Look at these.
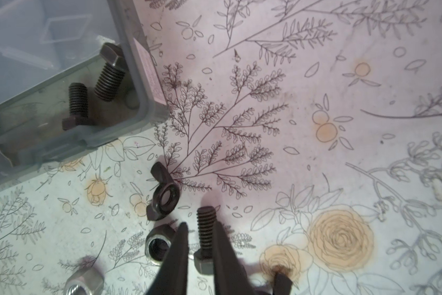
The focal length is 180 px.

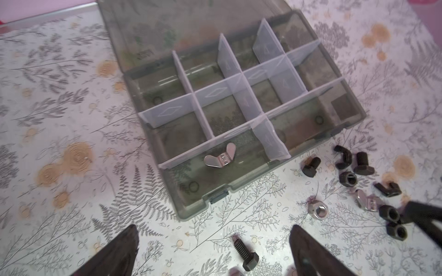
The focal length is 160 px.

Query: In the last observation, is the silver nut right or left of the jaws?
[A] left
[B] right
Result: [B] right
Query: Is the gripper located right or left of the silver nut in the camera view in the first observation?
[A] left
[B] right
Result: [B] right
